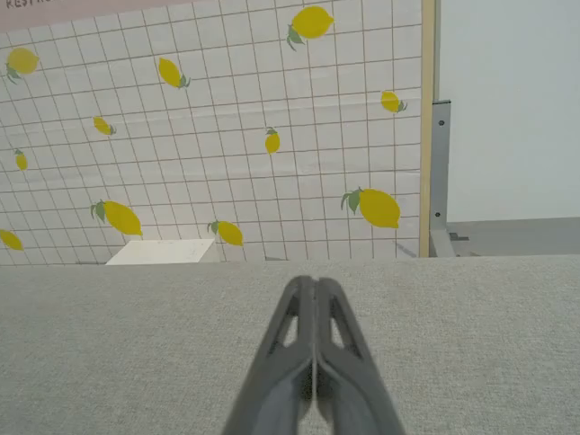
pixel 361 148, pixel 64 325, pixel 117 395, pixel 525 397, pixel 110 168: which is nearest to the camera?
pixel 525 397

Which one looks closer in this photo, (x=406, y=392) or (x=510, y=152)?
(x=406, y=392)

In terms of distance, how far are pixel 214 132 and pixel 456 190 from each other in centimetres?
56.6

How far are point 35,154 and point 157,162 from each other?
11.85 inches

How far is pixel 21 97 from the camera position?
968 millimetres

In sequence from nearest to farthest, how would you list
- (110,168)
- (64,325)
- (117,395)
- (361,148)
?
1. (117,395)
2. (64,325)
3. (361,148)
4. (110,168)

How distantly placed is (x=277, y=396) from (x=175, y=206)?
3.195 ft

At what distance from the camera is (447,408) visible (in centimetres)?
24.3

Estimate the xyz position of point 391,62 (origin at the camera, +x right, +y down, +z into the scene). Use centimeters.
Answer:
(18.0, -27.1, 79.5)

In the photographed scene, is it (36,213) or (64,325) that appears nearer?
(64,325)

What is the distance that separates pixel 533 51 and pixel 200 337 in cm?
88.9

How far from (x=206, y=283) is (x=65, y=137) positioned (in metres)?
0.744

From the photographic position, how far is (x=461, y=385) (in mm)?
257

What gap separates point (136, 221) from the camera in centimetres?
105.0

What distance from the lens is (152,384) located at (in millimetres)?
292

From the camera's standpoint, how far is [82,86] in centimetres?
92.9

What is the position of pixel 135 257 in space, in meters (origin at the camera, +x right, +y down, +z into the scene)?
(-0.349, 0.093, 1.007)

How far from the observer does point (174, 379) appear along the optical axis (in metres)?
0.293

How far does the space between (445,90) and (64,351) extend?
0.864 meters

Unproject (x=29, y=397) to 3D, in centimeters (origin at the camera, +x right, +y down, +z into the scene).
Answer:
(-17.8, 12.3, 29.4)

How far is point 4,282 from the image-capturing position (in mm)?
485

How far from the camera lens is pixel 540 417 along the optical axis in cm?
22.8
